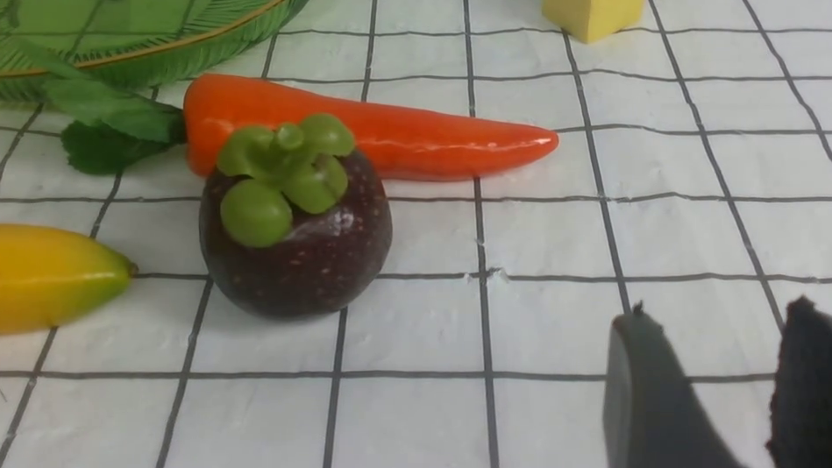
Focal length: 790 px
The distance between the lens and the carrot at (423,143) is 31.8 cm.
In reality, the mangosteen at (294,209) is 6.2 cm wide.
